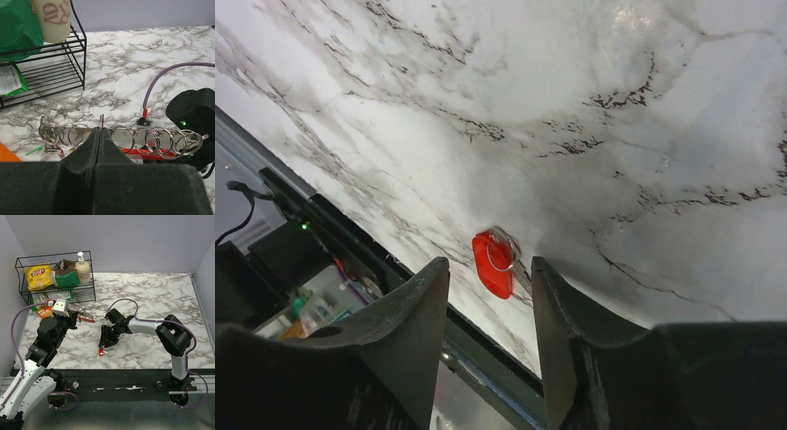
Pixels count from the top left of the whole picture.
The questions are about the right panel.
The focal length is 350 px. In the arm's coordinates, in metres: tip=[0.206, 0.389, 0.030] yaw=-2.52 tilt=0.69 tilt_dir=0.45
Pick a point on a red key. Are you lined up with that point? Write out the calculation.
Red key: pixel (493, 266)
Where the gripper would land, going straight down: (511, 242)
Gap right in the picture ≈ -0.007 m
Gap up in the picture ≈ -0.018 m
Picture right, in the arm's axes = (cos(yaw), sin(yaw)) = (cos(-2.52), sin(-2.52)) = (-0.813, -0.582)
Picture up, in the arm's axes = (-sin(yaw), cos(yaw)) = (0.582, -0.813)
Move = gap right × picture right + gap up × picture up = -0.007 × (-0.813, -0.582) + (-0.018) × (0.582, -0.813) = (-0.005, 0.019) m
New position = tip + move = (0.206, 0.389) + (-0.005, 0.019) = (0.201, 0.408) m
Distance to move = √((-0.005)² + 0.019²) = 0.01965 m
Lined up (within 0.02 m)? 0.01965 < 0.02, so yes
